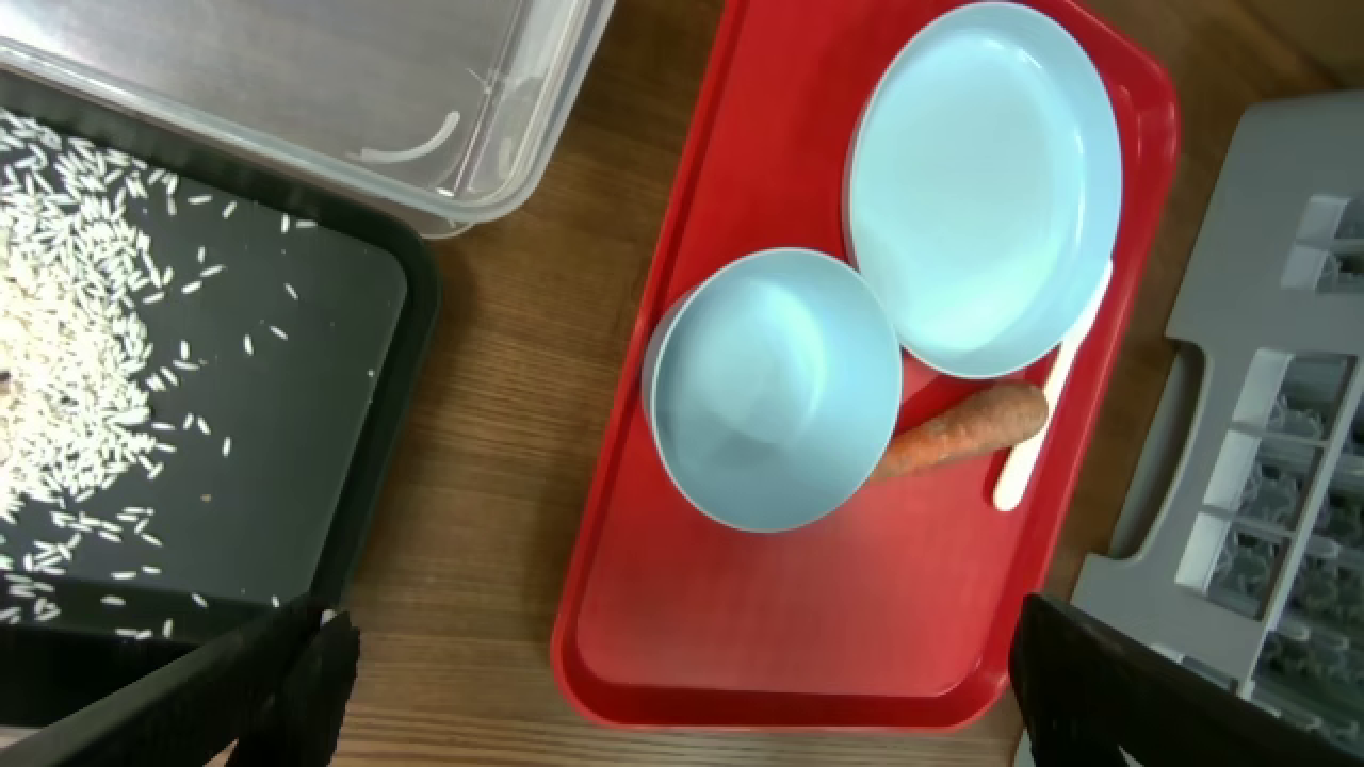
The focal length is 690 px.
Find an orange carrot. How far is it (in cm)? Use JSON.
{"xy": [996, 416], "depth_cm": 36.1}
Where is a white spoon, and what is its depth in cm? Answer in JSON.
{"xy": [1015, 476], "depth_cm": 40.5}
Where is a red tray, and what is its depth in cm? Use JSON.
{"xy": [832, 625], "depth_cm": 37.9}
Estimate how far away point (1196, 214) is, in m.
0.45
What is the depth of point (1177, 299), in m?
0.45
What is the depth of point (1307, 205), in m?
0.41
